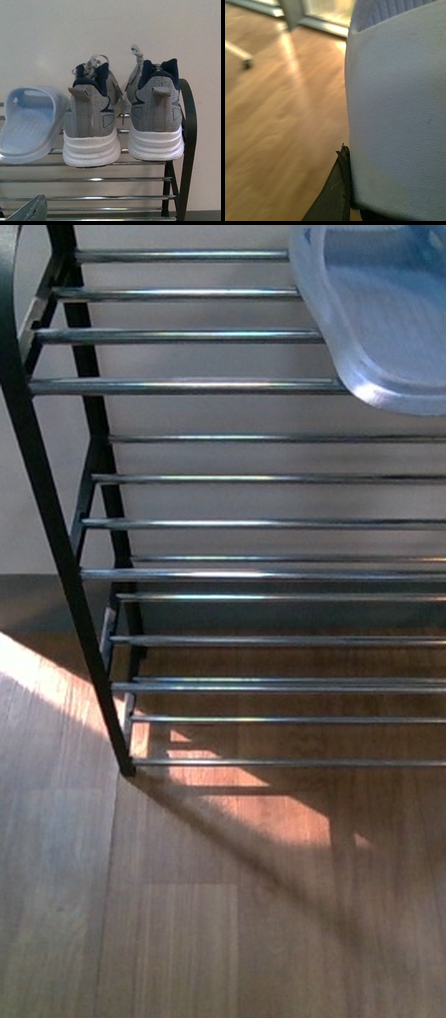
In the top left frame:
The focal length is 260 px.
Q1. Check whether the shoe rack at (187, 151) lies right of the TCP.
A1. yep

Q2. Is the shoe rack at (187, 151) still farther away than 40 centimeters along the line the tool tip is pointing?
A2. nope

